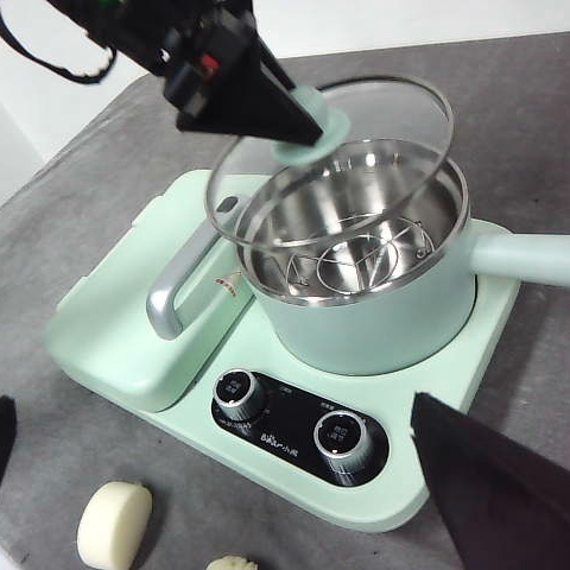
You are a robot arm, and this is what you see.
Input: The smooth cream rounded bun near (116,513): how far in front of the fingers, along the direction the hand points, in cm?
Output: 20.3 cm
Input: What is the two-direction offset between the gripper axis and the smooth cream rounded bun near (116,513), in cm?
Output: 7.1 cm left / 22.9 cm down
